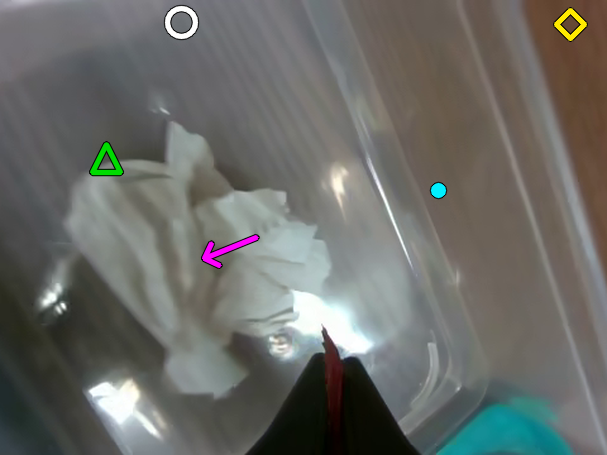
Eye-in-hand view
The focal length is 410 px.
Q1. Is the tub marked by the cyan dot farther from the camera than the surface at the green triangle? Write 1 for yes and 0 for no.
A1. 1

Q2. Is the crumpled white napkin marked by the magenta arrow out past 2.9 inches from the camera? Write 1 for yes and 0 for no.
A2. 1

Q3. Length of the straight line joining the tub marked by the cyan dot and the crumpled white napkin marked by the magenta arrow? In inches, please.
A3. Looks like 5.4 inches.

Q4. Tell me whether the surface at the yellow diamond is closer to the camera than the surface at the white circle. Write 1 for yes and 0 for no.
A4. 0

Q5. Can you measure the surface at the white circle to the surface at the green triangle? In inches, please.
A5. The distance is about 2.7 inches.

